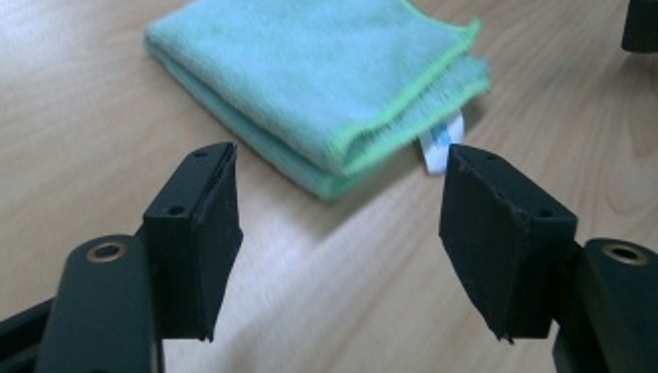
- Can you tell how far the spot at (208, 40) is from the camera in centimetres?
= 18.6
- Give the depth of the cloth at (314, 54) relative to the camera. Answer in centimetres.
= 18.8
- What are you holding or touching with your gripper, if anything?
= Nothing; the gripper's jaws are open and empty.
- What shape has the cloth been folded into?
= Roughly a flat rectangle
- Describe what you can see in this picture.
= A folded blue-green cloth with a brighter green edge and a small white tag lies on a pale wooden surface, beyond the two open black jaws of your gripper.
